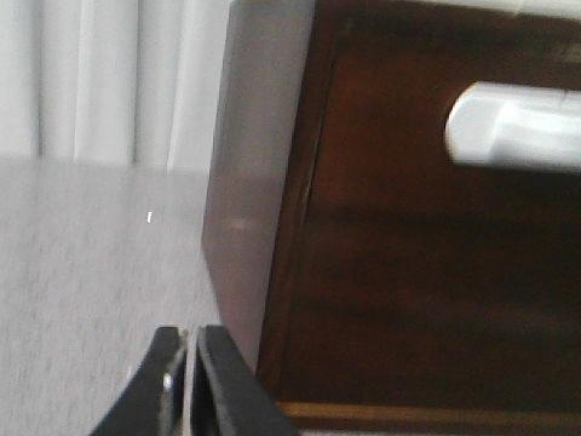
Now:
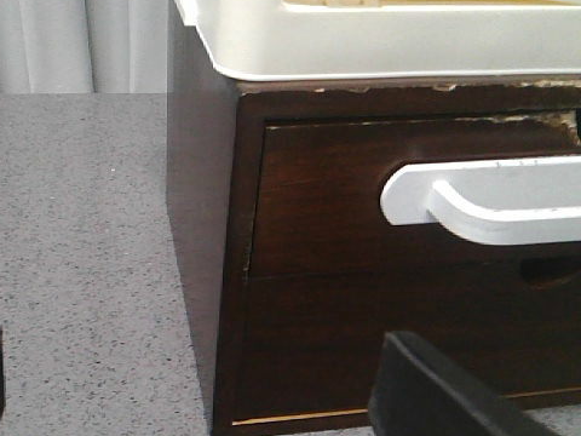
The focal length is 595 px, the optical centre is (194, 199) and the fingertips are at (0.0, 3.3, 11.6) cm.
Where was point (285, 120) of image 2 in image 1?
[358, 23]
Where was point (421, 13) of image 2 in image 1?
out of view
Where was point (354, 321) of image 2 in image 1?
[413, 284]
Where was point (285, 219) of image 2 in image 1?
[349, 141]
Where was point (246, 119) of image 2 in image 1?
[323, 16]
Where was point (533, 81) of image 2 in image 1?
out of view
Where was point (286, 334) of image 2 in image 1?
[341, 290]
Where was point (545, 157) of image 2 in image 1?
out of view
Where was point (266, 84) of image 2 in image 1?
out of view
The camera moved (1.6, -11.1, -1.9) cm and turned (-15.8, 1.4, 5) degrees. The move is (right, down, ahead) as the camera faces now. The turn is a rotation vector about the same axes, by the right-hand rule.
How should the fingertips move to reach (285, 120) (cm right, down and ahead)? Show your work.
In image 1: (358, 23)
Lens distortion: small
Without the rotation = (358, 23) rotated by (15.8, -1.4, -5) degrees = (338, -190)
Shift in y = -190 - 120 = -310 px
Pixels from centre = -190 - 199 = -389 px
Depth = (focal length * move down - pixels from centre * move ahead) / shift = (595 * (-11.1) - (-389) * (-1.9)) / (-310) = (-6604.5 - 739.1) / (-310) = -7343.6 / (-310) = 23.7 cm
Right of the camera = (x - centre x) * depth / focal length = (285 - 194) * 23.7 / 595 = 3.6 cm
Down from the camera = (y - centre y) * depth / focal length = (120 - 199) * 23.7 / 595 = -3.1 cm
From the fingertips = (right, down, depth) - fingertips = (3.6, -3.1, 23.7) - (0.0, 3.3, 11.6) = (3.6, -6.4, 12.1) cm
Between the fingers? no
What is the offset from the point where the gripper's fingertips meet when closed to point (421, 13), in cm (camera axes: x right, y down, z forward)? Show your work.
In image 1: out of view, so can't triangulate
Depth ≈ 22.7 cm
Right of the camera = (x - centre x) * depth / focal length = (421 - 194) * 22.7 / 595 = 8.7 cm
Down from the camera = (y - centre y) * depth / focal length = (13 - 199) * 22.7 / 595 = -7.1 cm
From the fingertips = (right, down, depth) - fingertips = (8.7, -7.1, 22.7) - (0.0, 3.3, 11.6) = (8.7, -10.4, 11.1) cm
Between the fingers? no
